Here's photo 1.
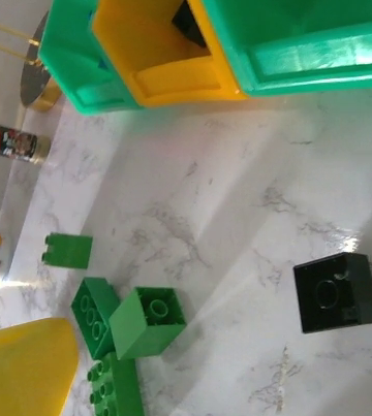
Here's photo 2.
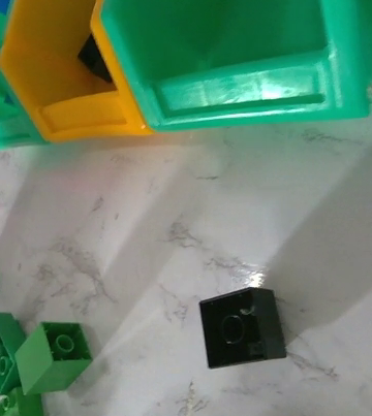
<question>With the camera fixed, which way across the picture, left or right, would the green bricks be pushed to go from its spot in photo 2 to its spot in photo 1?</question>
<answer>right</answer>
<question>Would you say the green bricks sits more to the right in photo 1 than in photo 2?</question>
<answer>yes</answer>
